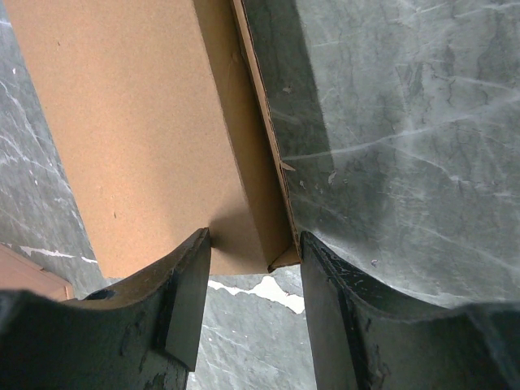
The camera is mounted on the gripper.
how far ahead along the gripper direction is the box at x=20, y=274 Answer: Around 5.9 cm to go.
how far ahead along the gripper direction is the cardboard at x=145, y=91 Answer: Around 5.0 cm to go.
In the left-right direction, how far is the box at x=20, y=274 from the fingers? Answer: Estimate: 24.0 cm left.
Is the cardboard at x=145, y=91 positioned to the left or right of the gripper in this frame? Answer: For the cardboard at x=145, y=91, it's left.
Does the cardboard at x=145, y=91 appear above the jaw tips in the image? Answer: Yes.
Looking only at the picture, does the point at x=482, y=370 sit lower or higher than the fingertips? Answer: The point at x=482, y=370 is lower in the picture.
